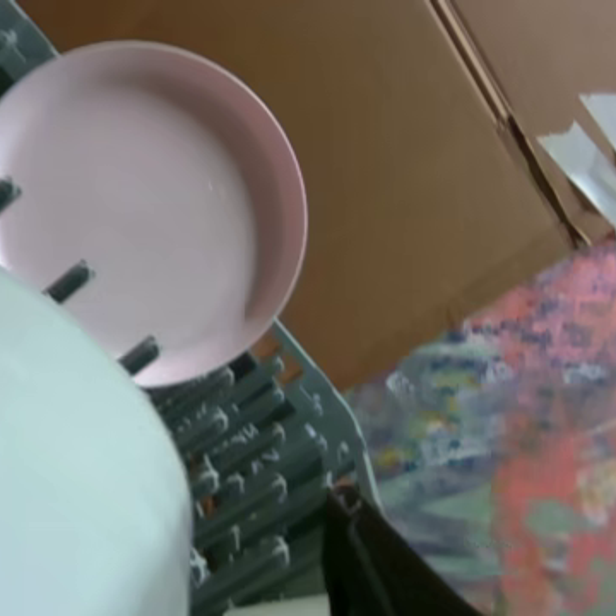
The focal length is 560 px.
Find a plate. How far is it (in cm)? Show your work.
Pixel: (139, 146)
Endpoints: (13, 88), (281, 306)
Span in the image = √((281 - 13)² + (306 - 88)²) = 345 px
True span ≈ 17.0 cm
Depth = focal length · true span / span in the image = 560 · 17.0 / 345 = 27.6 cm
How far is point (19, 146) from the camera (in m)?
0.274
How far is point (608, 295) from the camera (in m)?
0.813
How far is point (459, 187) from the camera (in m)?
0.753
